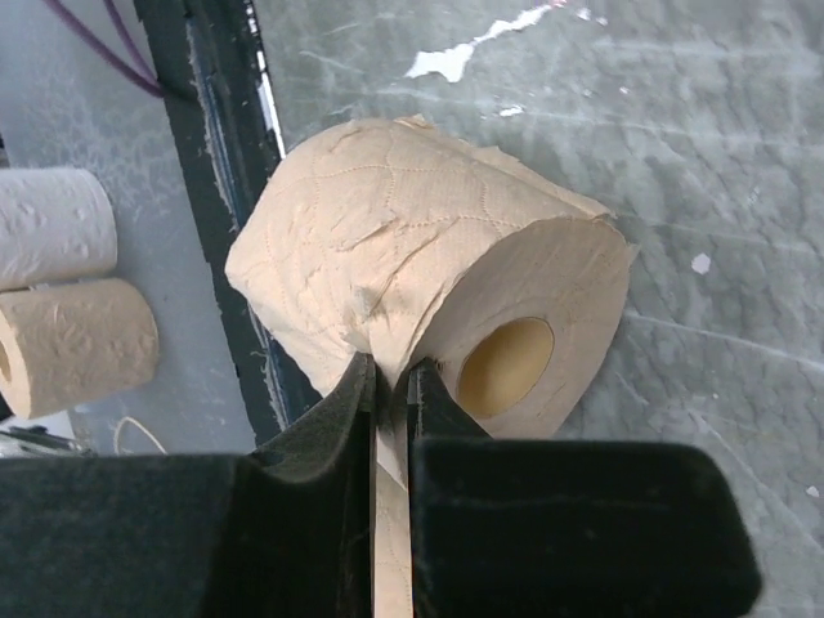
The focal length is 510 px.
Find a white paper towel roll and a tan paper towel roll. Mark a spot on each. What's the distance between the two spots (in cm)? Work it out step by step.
White paper towel roll: pixel (58, 237), depth ≈ 44.6 cm
Tan paper towel roll: pixel (79, 344), depth ≈ 43.1 cm
Offset across the image ≈ 9.8 cm
Depth offset = 44.6 − 43.1 = 1.5 cm
Straight-line distance = √(offset across the image² + depth offset²) = √(9.8² + 1.5²) = 9.9 cm
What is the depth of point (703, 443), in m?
0.214
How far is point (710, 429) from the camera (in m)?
0.211
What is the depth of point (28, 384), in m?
0.406
